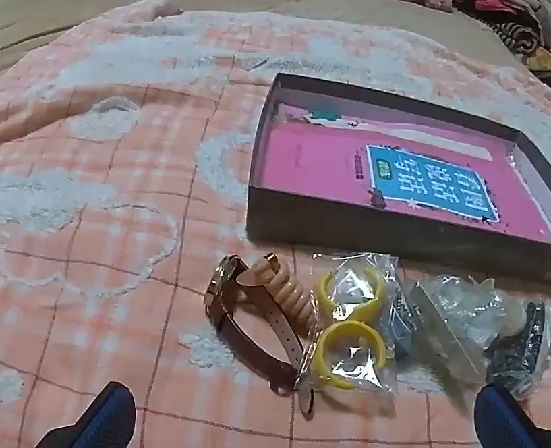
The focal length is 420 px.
How far is the spot at pixel x=59, y=18 from where the picture was taken?
[a] 777mm
[b] 375mm
[a]
How far is the spot at pixel x=389, y=374 from where the picture was taken?
[a] 213mm
[b] 310mm
[a]
How far is the spot at pixel x=491, y=48 from where the picture was taken?
[a] 2423mm
[b] 1006mm
[c] 1561mm
[b]
